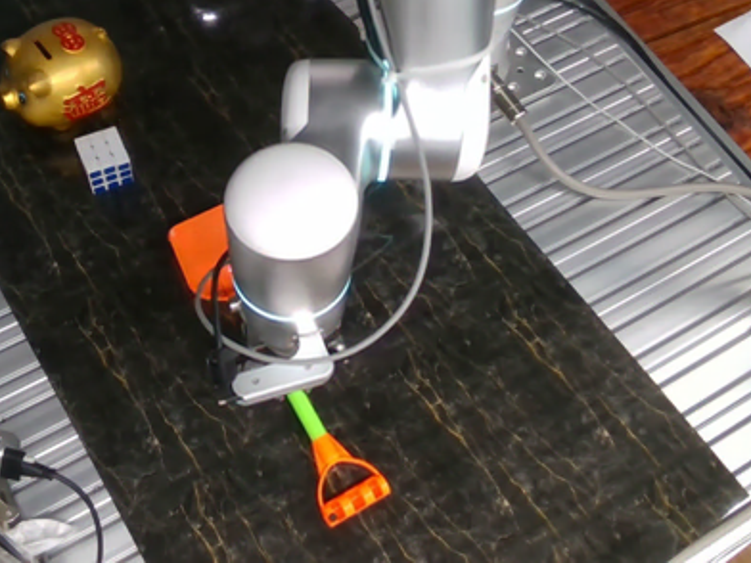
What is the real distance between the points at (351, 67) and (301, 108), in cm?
6.4
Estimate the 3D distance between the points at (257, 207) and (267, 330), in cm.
18.4
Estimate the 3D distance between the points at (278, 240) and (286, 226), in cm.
1.3
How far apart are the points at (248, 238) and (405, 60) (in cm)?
18.9
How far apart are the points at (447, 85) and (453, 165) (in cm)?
6.8
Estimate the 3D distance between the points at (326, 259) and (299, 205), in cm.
6.0
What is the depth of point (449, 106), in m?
0.677
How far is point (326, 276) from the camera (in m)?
0.649
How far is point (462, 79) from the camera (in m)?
0.669
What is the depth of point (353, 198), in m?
0.592
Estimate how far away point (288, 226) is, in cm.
58.0
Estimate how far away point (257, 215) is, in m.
0.584
